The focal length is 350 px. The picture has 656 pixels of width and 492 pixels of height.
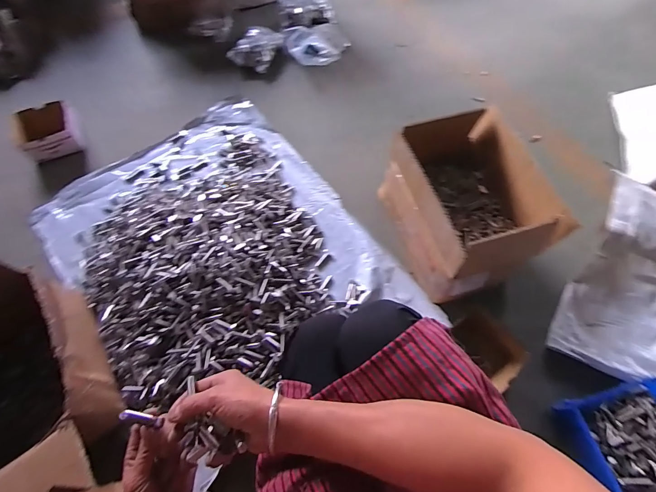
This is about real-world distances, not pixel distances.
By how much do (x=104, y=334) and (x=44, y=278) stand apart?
0.177 metres

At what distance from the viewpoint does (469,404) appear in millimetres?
342

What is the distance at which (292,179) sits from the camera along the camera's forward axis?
3.425 ft

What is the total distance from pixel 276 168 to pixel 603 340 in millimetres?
949

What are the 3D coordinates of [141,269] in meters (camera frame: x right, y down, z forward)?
(-0.428, 0.054, 0.806)

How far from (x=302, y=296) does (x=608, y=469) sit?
66.9cm

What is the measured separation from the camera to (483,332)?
0.791m

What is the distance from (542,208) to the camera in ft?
2.386

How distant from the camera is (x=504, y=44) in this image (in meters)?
1.495

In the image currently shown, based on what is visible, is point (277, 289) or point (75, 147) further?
point (75, 147)

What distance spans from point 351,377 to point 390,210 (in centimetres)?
60.7

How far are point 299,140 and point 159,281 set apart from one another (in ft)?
1.948

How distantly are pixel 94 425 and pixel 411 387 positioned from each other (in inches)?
24.17

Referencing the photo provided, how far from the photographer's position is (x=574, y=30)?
58.12 inches

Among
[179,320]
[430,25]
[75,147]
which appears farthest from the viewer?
[430,25]

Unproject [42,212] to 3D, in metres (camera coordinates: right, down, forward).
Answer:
(-0.789, -0.092, 0.975)

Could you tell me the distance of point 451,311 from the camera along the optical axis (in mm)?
833

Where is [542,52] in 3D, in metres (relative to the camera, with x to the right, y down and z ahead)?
(0.897, -0.812, 1.477)

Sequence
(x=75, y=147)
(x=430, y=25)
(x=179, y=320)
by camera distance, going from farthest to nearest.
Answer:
(x=430, y=25) > (x=75, y=147) > (x=179, y=320)

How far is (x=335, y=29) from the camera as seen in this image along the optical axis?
4.694 feet

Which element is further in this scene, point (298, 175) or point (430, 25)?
point (430, 25)

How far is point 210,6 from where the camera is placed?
4.389 ft

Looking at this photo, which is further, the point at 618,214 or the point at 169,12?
the point at 169,12
